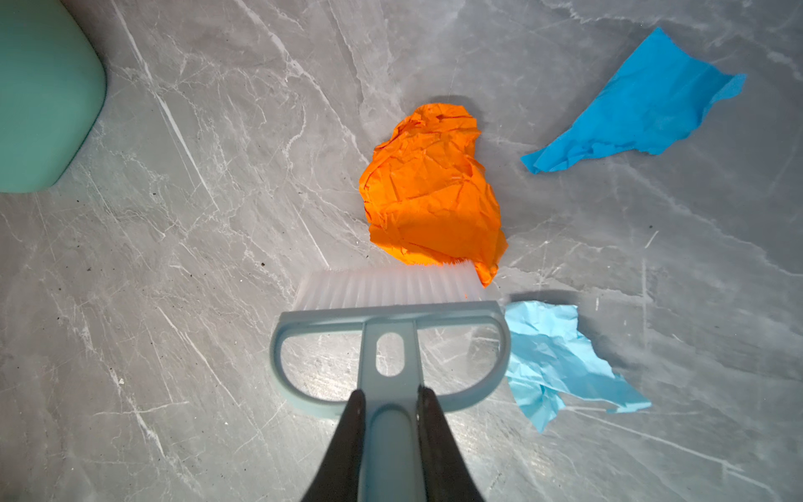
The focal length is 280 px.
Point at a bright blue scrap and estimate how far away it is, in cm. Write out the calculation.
Position in the image: (643, 103)
Endpoints: (604, 88), (664, 150)
Size in the image = sqrt((664 - 604)^2 + (150 - 88)^2) = 86 px
Actual size: about 4.9 cm
Depth = focal length * actual size / size in the image = 280 * 4.9 / 86 = 16.0 cm
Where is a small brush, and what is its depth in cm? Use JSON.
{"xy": [392, 312], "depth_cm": 11.6}
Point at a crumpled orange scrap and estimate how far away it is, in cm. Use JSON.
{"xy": [429, 191], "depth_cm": 18.0}
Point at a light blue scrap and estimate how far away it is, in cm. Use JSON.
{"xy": [553, 356], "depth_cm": 17.0}
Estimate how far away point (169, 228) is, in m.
0.273
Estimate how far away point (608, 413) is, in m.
0.174
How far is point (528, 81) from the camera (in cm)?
18.8
